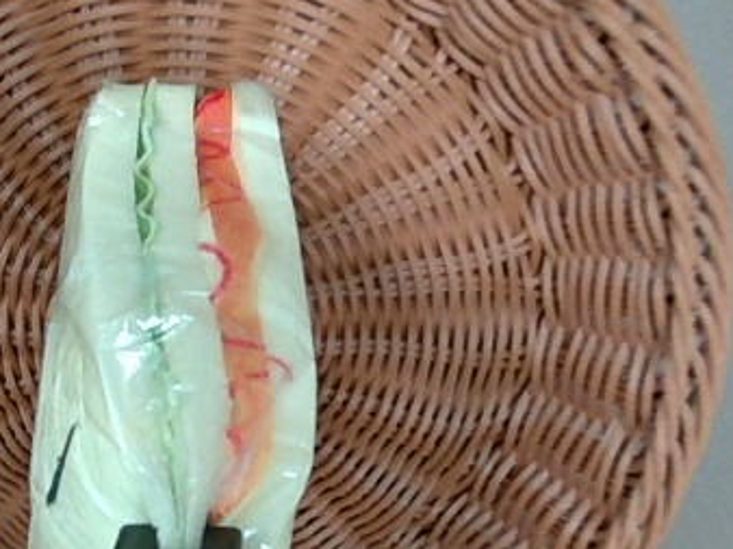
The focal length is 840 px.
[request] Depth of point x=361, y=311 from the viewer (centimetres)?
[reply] 26.3cm
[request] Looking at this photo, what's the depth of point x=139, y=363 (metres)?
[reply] 0.171m
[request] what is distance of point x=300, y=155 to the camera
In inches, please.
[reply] 9.9in
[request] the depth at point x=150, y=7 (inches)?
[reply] 9.4in
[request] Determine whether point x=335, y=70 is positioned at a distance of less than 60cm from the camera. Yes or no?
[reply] Yes
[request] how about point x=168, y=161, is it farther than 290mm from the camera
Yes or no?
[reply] No
